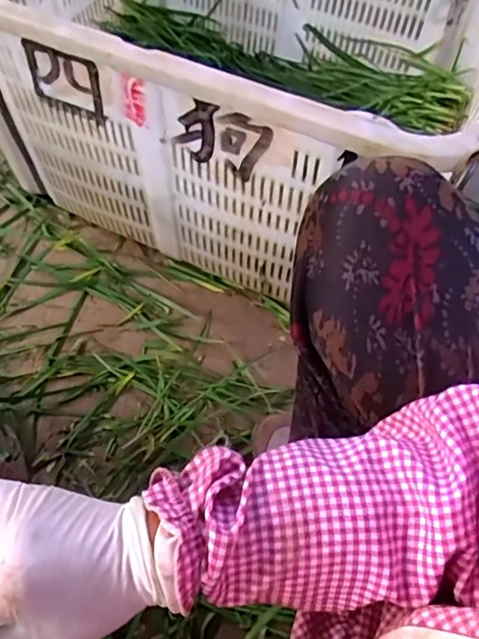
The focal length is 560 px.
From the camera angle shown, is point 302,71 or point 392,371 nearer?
point 392,371

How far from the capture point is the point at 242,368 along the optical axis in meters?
0.761

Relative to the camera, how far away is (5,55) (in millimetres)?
633

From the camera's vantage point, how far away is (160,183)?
69.5 centimetres

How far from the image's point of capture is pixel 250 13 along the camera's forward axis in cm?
92.9

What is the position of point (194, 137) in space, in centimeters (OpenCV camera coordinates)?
(-4.9, -19.2, 60.6)

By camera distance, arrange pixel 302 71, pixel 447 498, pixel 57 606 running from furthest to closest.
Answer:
pixel 302 71, pixel 447 498, pixel 57 606

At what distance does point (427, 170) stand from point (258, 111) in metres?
0.194

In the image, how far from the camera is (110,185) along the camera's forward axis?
0.747 metres

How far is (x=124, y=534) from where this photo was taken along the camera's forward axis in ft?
0.931

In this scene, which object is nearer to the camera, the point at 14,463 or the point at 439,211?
the point at 439,211

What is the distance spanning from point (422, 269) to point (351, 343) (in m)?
0.066

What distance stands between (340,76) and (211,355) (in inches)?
18.84

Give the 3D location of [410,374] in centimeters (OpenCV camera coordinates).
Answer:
(11.3, 3.7, 37.8)

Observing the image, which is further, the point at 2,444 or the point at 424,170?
the point at 2,444

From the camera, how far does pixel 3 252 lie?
2.729ft

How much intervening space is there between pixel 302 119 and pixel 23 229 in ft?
1.738

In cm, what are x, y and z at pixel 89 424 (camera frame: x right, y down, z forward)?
(-19.3, 13.5, 70.8)

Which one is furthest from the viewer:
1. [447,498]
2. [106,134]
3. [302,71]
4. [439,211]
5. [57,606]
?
[302,71]

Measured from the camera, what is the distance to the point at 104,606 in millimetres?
268

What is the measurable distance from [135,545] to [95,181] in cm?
58.0

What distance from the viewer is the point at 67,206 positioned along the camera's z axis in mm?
856

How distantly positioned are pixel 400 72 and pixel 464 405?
0.715 m
